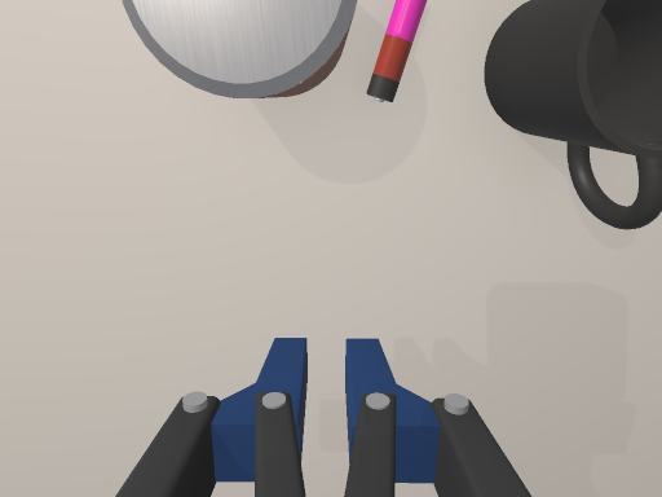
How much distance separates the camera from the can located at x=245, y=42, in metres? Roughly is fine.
0.13 m
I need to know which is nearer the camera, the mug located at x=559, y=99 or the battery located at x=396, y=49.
the mug
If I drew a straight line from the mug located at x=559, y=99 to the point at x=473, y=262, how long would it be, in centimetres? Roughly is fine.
12 cm
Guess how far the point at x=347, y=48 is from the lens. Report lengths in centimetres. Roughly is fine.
25 cm
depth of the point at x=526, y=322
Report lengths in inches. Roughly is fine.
12 in
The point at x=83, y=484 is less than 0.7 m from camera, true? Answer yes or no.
yes
